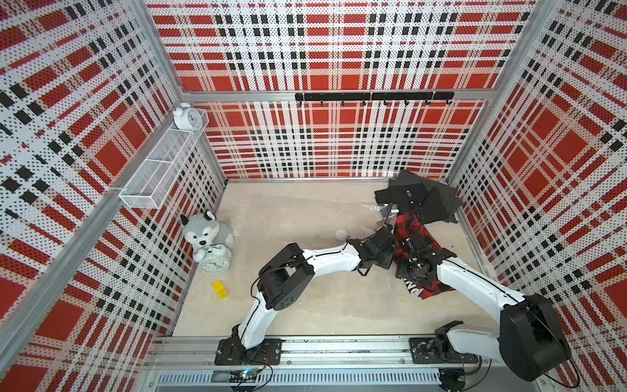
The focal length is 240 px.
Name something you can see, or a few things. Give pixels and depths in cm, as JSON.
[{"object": "aluminium mounting rail", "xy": [360, 350], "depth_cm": 76.1}]
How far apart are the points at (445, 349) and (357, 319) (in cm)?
27.2
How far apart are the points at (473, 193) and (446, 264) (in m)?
0.662
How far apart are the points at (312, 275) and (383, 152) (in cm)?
83.7
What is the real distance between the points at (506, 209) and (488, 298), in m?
0.569
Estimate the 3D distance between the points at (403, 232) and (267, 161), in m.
0.738
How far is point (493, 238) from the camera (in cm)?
96.7
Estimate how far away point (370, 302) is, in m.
0.853
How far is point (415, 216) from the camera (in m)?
1.046
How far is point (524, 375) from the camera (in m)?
0.421
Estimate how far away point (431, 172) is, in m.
1.257
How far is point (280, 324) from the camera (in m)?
0.814
